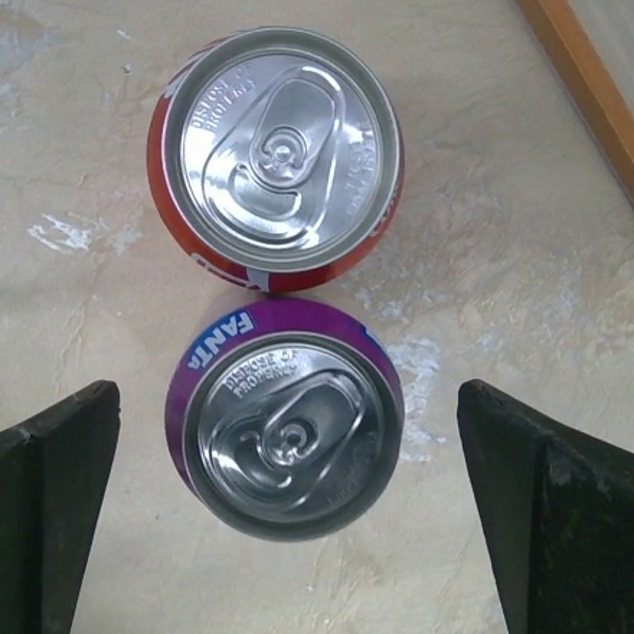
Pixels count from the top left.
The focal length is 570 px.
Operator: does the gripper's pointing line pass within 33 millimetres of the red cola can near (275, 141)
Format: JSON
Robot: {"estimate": false}
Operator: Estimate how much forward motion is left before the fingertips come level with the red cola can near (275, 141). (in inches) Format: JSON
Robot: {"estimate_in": 1.2}
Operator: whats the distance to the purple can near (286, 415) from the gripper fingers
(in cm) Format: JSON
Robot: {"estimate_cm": 1.4}
